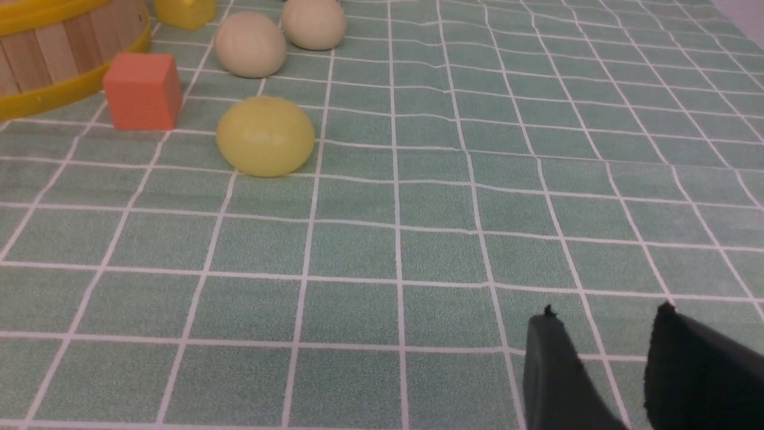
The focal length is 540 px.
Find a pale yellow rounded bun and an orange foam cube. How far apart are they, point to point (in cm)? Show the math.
Pale yellow rounded bun: pixel (250, 42), depth ≈ 39.2 cm
Orange foam cube: pixel (141, 81), depth ≈ 32.5 cm
Offset across the image ≈ 6.6 cm
Depth offset = 39.2 − 32.5 = 6.7 cm
Straight-line distance = √(offset across the image² + depth offset²) = √(6.6² + 6.7²) = 9.4 cm
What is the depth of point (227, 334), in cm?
24.3
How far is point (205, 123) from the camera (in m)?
0.36
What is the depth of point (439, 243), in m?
0.29
